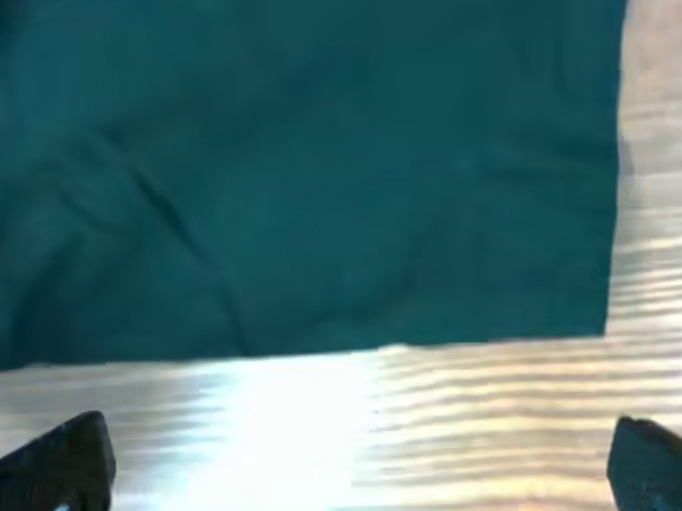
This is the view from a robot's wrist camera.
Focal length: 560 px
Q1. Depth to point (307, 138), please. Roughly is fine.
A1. ~238 mm

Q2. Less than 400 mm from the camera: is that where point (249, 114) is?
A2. yep

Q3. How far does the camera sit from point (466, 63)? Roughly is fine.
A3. ~209 mm

